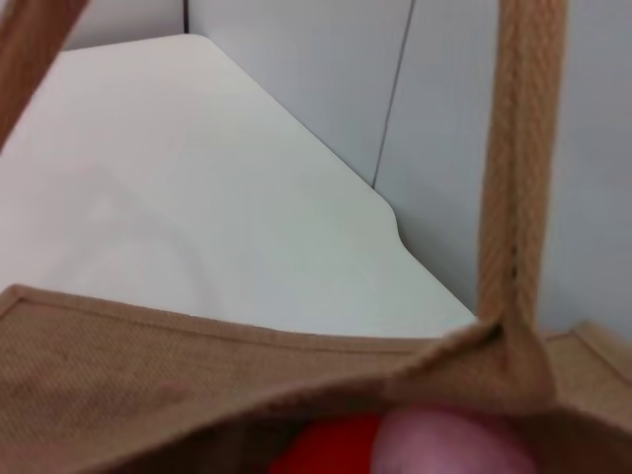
Question: What depth does the camera see pixel column 361, row 119 at?
(A) 52.5 cm
(B) 24.6 cm
Answer: A

Question: Report the depth value at pixel column 590, row 167.
(A) 68.5 cm
(B) 17.5 cm
(C) 34.6 cm
Answer: C

Question: Determine the additional camera distance of pixel column 287, row 254 over pixel column 485, row 37.
(A) 52.8 cm
(B) 26.7 cm
(C) 6.8 cm
(D) 13.5 cm
Answer: C

Question: In this image, is pixel column 441, row 268 over 100 cm away from the camera?
(A) No
(B) Yes
Answer: A

Question: closer to camera: pixel column 557, row 231 or pixel column 143, row 32?
(A) pixel column 557, row 231
(B) pixel column 143, row 32
Answer: A

Question: If I drew a straight line from pixel column 557, row 231 to pixel column 361, row 119, how long would it be?
(A) 12.9 cm
(B) 20.8 cm
(C) 8.0 cm
Answer: B

Question: distance from pixel column 143, row 32 to pixel column 441, row 268?
(A) 24.0 cm
(B) 50.9 cm
(C) 5.3 cm
(D) 11.3 cm
Answer: B

